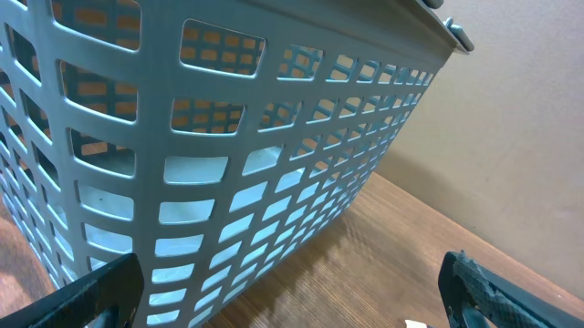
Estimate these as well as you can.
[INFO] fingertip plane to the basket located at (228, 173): 4 centimetres.
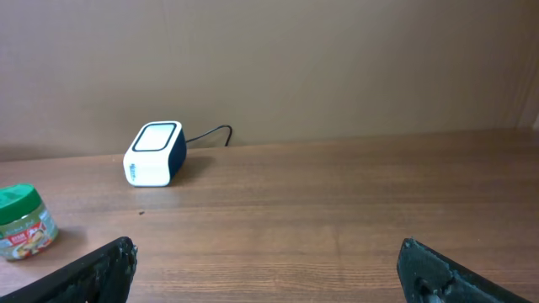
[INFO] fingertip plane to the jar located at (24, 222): 21 centimetres.
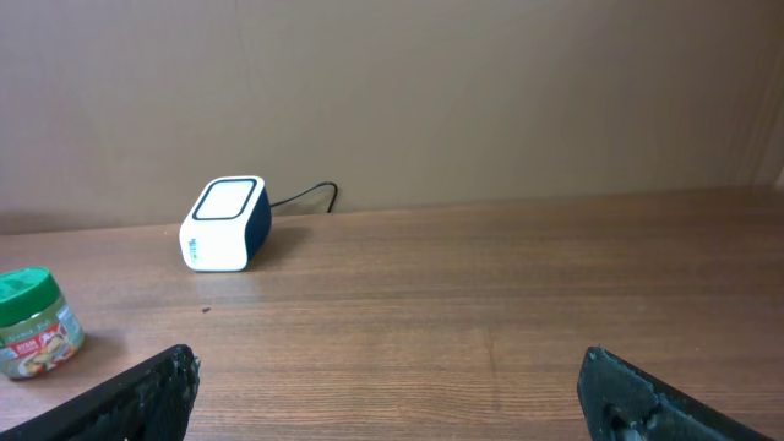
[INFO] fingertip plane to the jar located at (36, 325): 21 centimetres.
